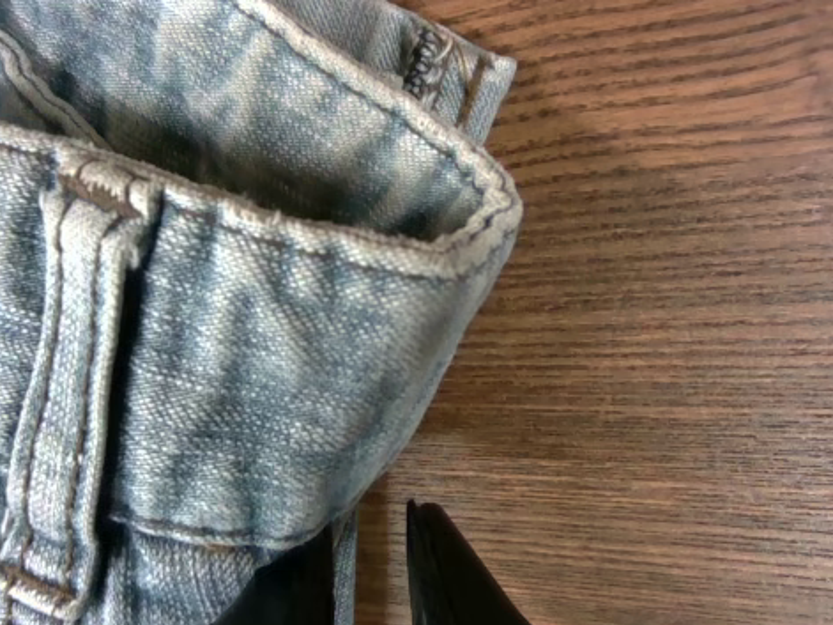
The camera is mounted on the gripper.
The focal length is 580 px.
Left or right of the claw is the jeans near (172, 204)?
[1] right [2] left
=> 2
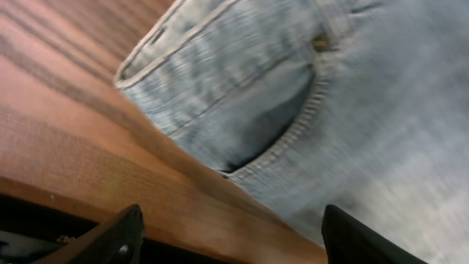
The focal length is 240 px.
Left or right of the claw is the jeans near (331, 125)?
[1] right [2] left
=> 1
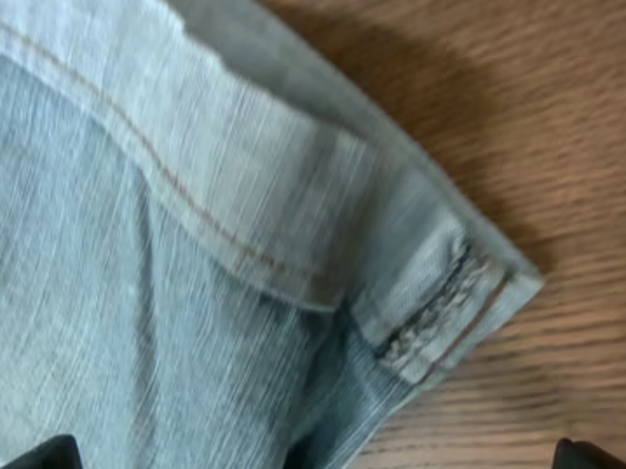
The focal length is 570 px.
Left or right of the claw is the jeans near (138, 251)?
[1] left [2] right
=> 1
